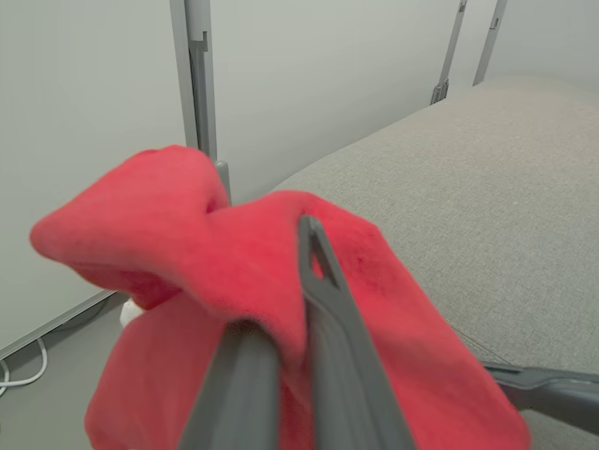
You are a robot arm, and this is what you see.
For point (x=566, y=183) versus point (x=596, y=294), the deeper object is point (x=566, y=183).
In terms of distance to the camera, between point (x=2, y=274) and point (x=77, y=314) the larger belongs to point (x=77, y=314).
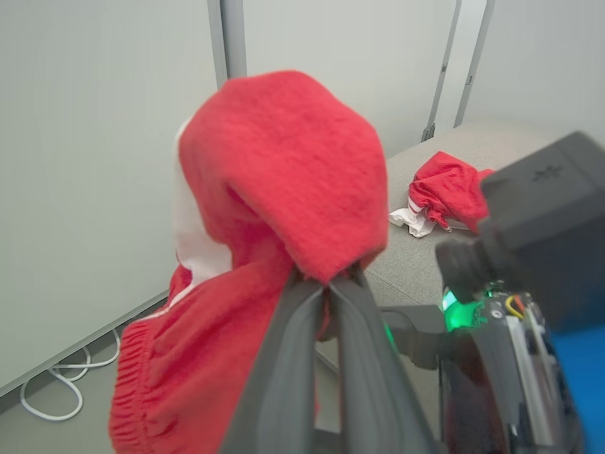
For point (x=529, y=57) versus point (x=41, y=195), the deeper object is point (x=529, y=57).
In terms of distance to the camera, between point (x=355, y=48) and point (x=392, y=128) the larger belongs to point (x=392, y=128).
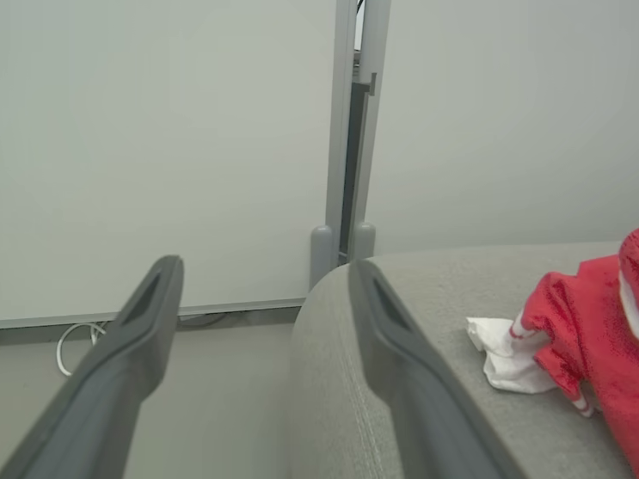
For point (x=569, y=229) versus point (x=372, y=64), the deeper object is point (x=569, y=229).
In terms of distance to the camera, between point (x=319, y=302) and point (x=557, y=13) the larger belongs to point (x=557, y=13).
